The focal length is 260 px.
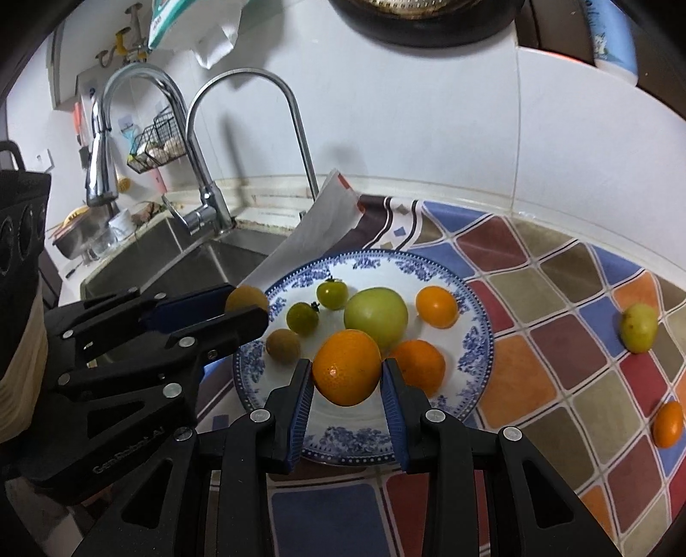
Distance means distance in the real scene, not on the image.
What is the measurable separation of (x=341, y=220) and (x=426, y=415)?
0.289m

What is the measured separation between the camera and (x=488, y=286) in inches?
9.33

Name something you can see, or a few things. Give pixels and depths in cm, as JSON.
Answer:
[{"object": "green apple", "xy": [376, 316], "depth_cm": 18.0}, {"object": "orange", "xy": [346, 367], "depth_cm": 10.7}, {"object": "tiled bench", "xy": [558, 274], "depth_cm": 22.5}, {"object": "blue-patterned plate", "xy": [474, 339], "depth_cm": 18.8}]

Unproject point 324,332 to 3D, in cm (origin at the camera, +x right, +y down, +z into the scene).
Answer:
(-1.9, 3.2, 22.6)

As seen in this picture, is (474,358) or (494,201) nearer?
(474,358)

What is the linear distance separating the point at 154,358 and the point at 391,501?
0.487ft

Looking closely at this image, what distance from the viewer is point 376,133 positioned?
29.2cm

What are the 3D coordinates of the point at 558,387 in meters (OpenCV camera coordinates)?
(0.164, 0.072, 0.147)

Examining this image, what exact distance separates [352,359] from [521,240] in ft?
0.835

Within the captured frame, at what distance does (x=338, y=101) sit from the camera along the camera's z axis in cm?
28.2

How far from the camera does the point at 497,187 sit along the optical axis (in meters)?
0.254

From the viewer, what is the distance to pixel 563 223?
0.724 feet

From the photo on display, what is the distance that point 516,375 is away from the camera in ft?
0.544

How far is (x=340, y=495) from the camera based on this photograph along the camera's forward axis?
5.11 inches

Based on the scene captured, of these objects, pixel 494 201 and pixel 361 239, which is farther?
pixel 361 239

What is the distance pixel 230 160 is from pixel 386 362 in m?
0.549

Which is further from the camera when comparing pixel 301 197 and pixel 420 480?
pixel 301 197

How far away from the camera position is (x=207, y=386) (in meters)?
0.204
